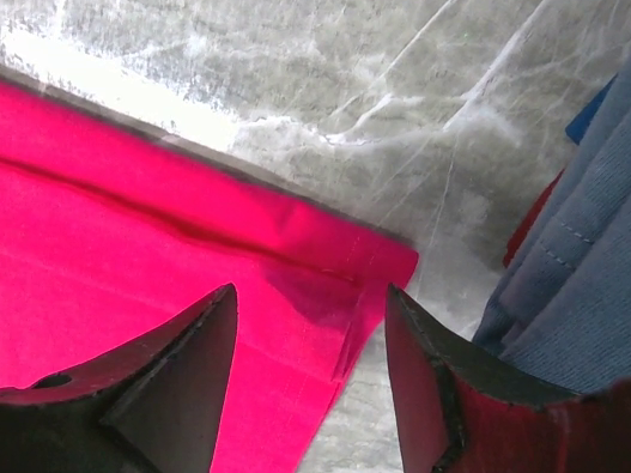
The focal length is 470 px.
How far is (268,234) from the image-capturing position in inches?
6.61

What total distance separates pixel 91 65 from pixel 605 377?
6.62 inches

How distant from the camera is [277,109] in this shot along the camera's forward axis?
0.152m

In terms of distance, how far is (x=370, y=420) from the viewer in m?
0.213

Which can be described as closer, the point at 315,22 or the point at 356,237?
the point at 315,22

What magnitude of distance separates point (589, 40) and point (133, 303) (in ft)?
0.624

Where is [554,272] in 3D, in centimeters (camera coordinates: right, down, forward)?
(4.8, 0.7, 9.3)

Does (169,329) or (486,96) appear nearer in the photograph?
(169,329)

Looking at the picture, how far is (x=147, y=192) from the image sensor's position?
0.552 feet

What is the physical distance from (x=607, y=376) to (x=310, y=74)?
0.111 m

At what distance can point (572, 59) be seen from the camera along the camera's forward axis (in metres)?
0.129

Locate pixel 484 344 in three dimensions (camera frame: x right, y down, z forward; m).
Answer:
(0.039, 0.025, 0.109)

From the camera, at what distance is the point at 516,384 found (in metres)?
0.073

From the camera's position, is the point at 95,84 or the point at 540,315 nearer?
the point at 540,315

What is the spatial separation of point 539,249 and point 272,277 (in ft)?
0.326

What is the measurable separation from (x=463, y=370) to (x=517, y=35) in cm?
9.8

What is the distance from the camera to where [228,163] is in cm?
16.4

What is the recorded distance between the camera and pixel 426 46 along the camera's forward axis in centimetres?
13.5

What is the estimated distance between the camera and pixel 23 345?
23.0 centimetres

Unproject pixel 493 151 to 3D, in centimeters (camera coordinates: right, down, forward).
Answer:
(5.6, -2.7, 14.6)

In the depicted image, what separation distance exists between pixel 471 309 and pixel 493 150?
0.062 m

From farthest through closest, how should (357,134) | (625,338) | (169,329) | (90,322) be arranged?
(90,322)
(357,134)
(169,329)
(625,338)

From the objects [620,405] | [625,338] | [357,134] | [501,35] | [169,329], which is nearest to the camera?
[620,405]
